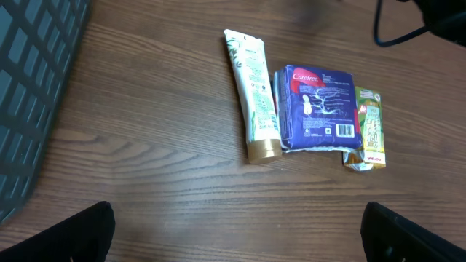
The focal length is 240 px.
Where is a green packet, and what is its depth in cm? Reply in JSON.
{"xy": [365, 159], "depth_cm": 37.0}
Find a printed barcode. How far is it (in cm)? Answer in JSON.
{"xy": [345, 129], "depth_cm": 35.0}
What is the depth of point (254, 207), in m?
0.34
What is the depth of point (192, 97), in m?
0.36
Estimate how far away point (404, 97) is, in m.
0.48
